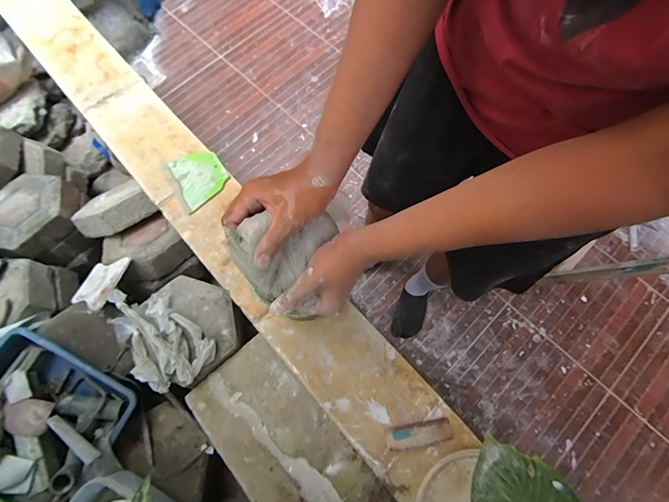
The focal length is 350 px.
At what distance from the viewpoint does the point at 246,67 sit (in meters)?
1.51

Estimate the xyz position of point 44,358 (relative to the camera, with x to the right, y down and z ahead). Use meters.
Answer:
(-0.541, 0.201, 0.649)

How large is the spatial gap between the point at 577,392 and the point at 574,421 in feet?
0.28

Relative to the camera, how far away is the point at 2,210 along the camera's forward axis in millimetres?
807

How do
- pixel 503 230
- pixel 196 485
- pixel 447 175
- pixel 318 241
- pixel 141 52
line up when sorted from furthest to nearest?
pixel 141 52 > pixel 196 485 > pixel 447 175 > pixel 318 241 > pixel 503 230

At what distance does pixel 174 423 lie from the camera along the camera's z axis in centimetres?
67.5

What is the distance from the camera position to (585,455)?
102.9cm

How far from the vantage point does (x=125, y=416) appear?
0.62 metres

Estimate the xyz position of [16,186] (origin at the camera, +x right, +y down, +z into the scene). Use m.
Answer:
(-0.760, -0.153, 0.832)

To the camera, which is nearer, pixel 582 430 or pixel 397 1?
pixel 397 1

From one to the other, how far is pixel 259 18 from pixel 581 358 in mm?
1885

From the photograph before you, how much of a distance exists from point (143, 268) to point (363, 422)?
0.56m

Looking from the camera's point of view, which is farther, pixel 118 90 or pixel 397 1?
pixel 118 90

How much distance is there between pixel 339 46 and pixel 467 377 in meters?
1.45

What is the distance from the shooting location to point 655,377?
1.07 metres

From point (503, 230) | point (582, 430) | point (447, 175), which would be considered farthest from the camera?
point (582, 430)

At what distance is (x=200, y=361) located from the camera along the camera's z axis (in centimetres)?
65.6

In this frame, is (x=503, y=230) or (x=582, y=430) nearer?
(x=503, y=230)

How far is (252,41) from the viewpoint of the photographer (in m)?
1.56

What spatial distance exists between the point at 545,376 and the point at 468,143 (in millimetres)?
950

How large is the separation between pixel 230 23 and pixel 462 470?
1876mm

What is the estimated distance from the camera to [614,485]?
100.3 cm

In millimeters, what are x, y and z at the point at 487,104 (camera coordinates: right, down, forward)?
(171, -164, 388)
